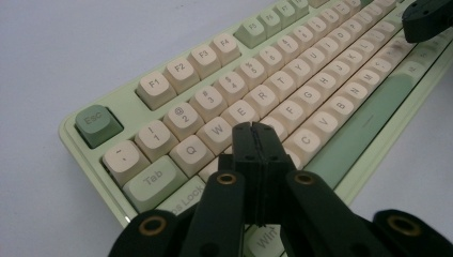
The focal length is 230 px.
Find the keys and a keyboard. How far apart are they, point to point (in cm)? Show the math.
Keys: pixel (243, 114), depth: about 13.8 cm
Keyboard: pixel (161, 90), depth: about 13.6 cm
Difference across the image: about 5.0 cm
Depth difference = 13.8 - 13.6 = 0.2 cm
Straight-line distance = sqrt(difference across the image^2 + depth difference^2) = sqrt(5.0^2 + 0.2^2) = 5.0 cm
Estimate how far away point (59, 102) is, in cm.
17.1
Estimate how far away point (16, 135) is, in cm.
15.5
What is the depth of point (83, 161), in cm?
12.0
